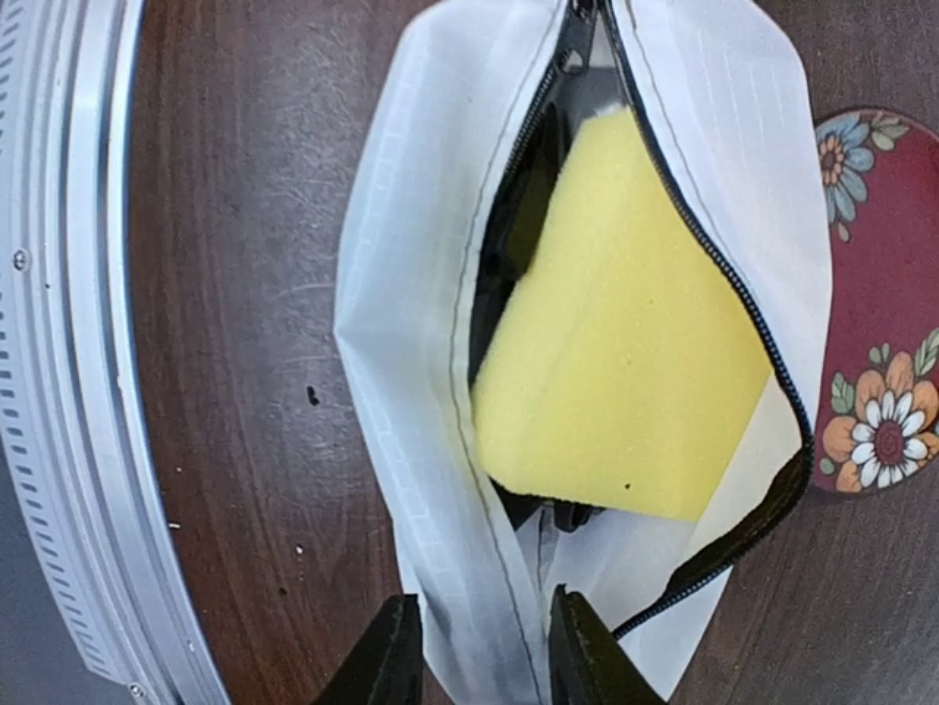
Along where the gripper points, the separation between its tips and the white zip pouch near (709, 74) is 38 mm.
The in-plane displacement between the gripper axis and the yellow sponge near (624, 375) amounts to 28 mm to the right and 43 mm up.
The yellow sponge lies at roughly 97 mm from the camera.
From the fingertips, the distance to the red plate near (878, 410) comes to 188 mm.
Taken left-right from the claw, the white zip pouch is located 47 mm to the right.
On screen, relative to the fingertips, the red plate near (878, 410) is higher.
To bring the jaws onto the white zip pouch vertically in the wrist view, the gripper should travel 105 mm up.
